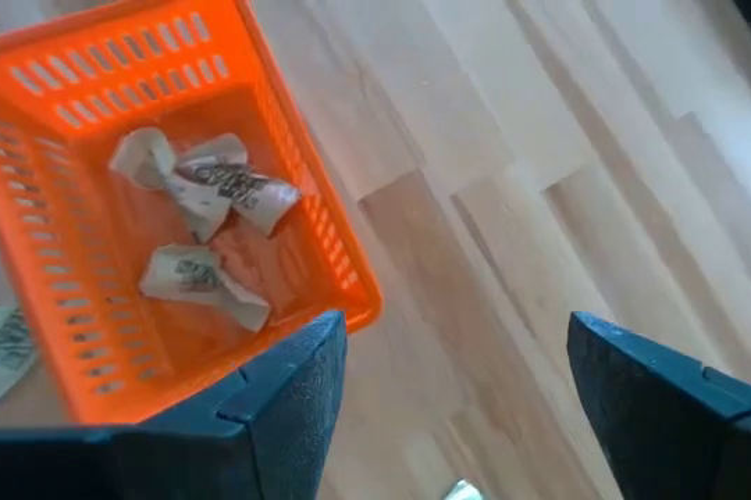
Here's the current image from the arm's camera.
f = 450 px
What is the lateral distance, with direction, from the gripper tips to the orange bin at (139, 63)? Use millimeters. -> Left: 132 millimeters
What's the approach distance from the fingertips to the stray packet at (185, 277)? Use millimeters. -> 96 millimeters
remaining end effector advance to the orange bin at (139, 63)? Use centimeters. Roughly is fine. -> 11 centimeters
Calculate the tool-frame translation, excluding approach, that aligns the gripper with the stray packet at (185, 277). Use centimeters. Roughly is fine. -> Left: 12 centimeters / down: 3 centimeters
